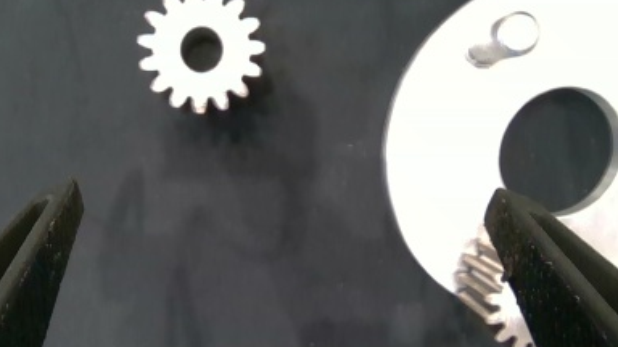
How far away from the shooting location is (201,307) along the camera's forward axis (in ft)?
0.689

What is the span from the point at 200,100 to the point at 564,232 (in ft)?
0.380

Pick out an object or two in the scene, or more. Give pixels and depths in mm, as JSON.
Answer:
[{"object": "disc", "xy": [435, 138], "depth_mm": 209}]

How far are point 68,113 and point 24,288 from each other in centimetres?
12.5

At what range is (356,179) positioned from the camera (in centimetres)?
21.3

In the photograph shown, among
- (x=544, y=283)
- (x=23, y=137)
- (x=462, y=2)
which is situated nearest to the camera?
(x=544, y=283)

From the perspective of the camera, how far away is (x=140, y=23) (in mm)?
194

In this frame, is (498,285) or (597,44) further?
(597,44)

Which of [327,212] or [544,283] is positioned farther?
[327,212]

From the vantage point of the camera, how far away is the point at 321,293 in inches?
8.54

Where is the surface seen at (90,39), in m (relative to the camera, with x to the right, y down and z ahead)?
(-0.082, -0.051, 0.191)

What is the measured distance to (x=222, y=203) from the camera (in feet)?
0.676

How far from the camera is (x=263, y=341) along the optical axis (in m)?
0.216

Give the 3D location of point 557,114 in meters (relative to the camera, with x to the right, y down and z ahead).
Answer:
(0.097, -0.023, 0.223)

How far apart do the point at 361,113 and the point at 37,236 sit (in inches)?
5.56

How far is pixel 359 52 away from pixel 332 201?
0.192 feet

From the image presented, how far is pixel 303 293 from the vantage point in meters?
0.216

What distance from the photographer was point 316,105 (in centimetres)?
20.8
